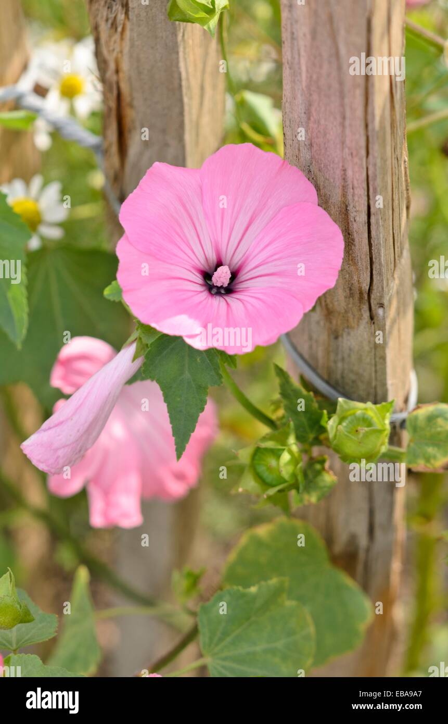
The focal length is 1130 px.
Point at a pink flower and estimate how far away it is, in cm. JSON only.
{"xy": [227, 250], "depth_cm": 34.2}
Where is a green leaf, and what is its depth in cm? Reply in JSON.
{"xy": [305, 582], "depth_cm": 44.1}
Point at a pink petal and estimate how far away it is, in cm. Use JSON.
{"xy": [81, 416], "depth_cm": 33.5}
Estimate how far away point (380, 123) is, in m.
0.321
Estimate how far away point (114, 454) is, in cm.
44.8
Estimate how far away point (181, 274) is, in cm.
33.2
